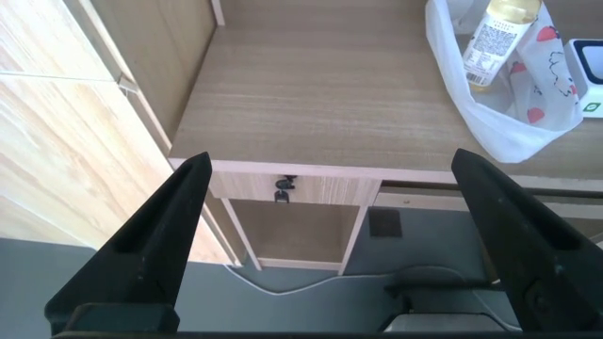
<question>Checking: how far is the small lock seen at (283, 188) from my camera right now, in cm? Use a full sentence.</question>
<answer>Seen from the camera, the small lock seen at (283, 188) lies at a depth of 50.1 centimetres.</answer>
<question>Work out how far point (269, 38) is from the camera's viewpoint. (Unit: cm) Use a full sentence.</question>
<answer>From where the picture was taken, point (269, 38) is about 61.2 centimetres away.</answer>
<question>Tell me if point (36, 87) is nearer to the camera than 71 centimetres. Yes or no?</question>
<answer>yes</answer>
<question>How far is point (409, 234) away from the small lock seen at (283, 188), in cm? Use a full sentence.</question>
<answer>The vector from point (409, 234) to the small lock seen at (283, 188) has a length of 82.4 centimetres.</answer>
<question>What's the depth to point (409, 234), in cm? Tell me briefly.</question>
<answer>The z-distance from the camera to point (409, 234) is 117.7 centimetres.</answer>
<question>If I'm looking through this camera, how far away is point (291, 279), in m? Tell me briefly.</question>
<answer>The camera sees point (291, 279) at a depth of 1.090 metres.</answer>
